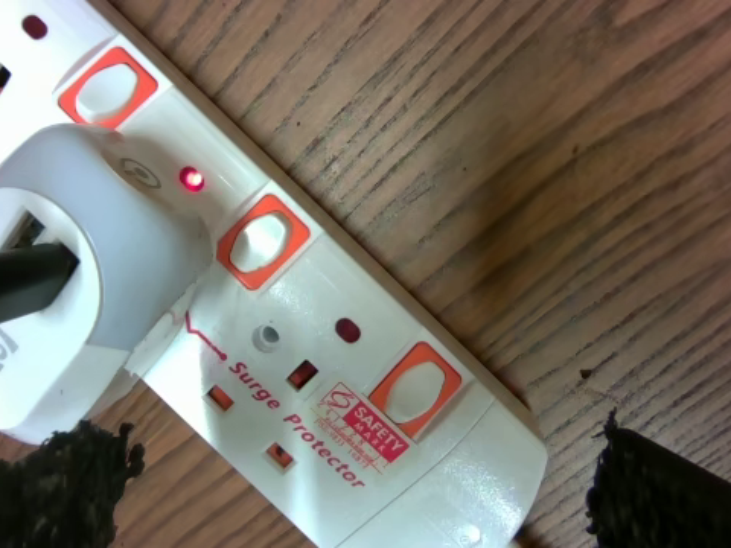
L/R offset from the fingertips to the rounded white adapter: 68 mm to the left.
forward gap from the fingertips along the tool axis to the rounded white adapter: 10 mm.
